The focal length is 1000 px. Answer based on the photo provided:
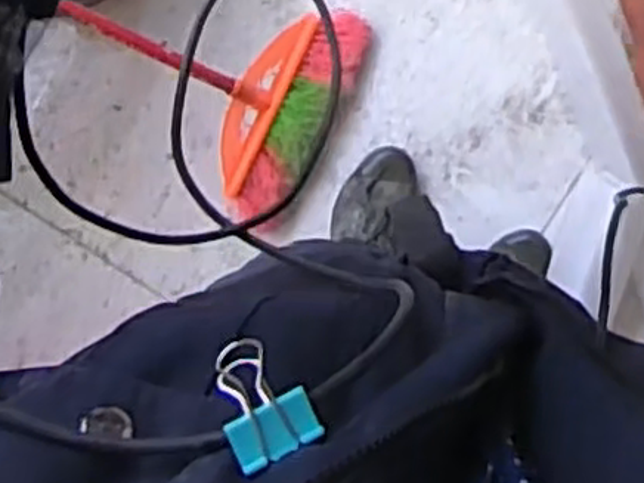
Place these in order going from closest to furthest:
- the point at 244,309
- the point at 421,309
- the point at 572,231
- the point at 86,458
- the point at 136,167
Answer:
the point at 86,458
the point at 244,309
the point at 421,309
the point at 572,231
the point at 136,167

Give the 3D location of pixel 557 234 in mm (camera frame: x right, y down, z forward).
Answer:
(315, -10, 1335)

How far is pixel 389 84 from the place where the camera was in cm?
139.9

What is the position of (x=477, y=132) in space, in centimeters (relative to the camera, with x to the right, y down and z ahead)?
(21.8, -15.3, 139.4)

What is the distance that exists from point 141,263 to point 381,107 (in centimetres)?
41.3

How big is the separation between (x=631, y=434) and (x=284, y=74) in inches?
42.11

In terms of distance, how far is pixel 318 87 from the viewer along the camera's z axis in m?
1.350

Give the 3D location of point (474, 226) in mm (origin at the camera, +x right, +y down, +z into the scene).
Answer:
(214, -21, 1400)

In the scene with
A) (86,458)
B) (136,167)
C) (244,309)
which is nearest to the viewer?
(86,458)

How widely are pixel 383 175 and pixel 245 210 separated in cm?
19.5

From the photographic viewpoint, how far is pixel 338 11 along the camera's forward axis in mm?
1372

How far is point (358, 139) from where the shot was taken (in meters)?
1.407

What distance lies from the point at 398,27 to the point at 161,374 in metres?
1.129

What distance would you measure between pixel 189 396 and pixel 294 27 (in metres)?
1.086

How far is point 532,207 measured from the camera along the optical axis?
138.3 centimetres

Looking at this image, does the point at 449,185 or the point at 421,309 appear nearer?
the point at 421,309

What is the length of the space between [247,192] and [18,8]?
1.019 metres

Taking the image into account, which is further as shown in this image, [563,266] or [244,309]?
[563,266]

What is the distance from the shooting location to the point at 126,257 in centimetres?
146.2

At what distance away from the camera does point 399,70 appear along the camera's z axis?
139.6 centimetres

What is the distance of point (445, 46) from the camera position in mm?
1386

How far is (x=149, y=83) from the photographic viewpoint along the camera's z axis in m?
1.435

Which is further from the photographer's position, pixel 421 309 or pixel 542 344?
pixel 421 309
